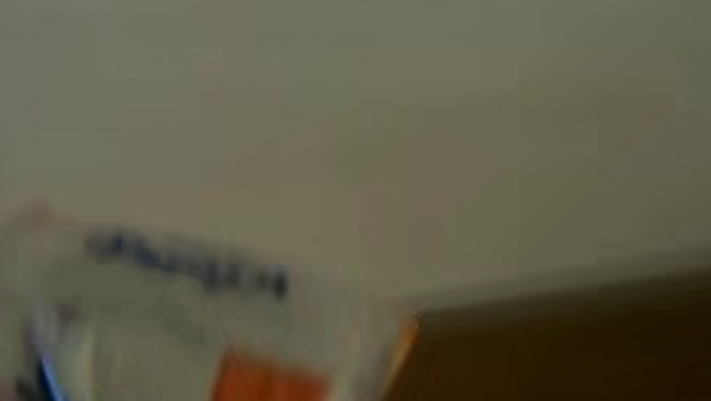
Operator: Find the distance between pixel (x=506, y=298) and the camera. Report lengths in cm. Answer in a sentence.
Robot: From the look of it, pixel (x=506, y=298) is 39.7 centimetres from the camera.
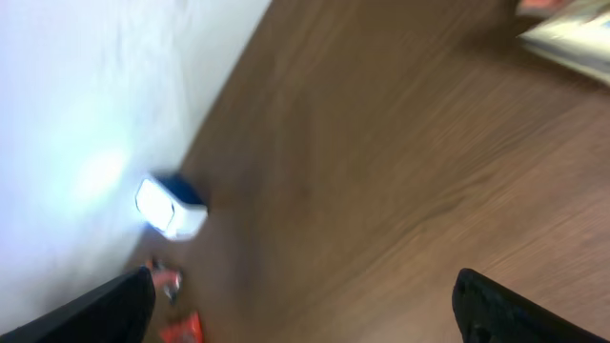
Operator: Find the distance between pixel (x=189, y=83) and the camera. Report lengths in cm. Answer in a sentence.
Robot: From the look of it, pixel (x=189, y=83) is 53.6 centimetres from the camera.
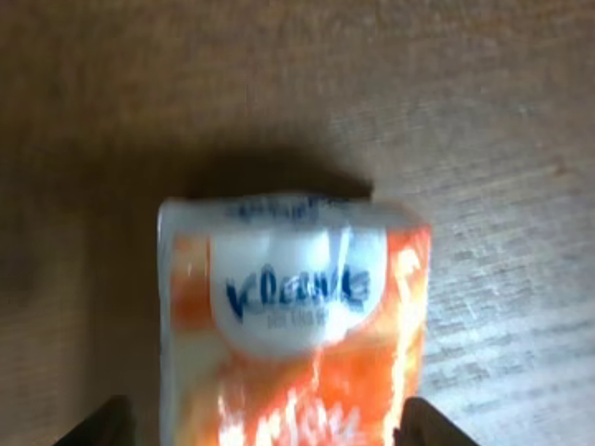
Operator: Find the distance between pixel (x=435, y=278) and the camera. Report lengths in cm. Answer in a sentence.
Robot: From the look of it, pixel (x=435, y=278) is 14.0 centimetres from the camera.
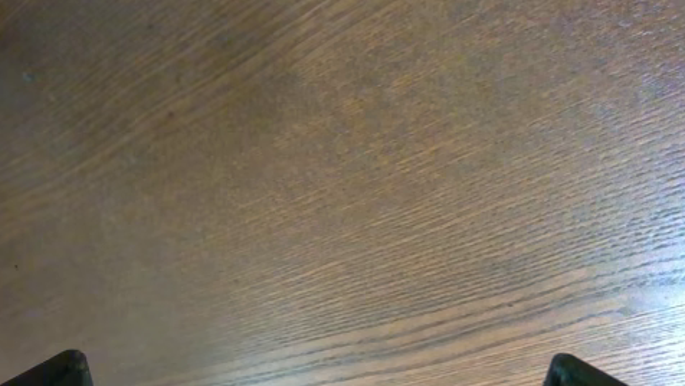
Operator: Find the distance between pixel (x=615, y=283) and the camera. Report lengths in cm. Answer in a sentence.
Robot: From the look of it, pixel (x=615, y=283) is 21.4 centimetres from the camera.
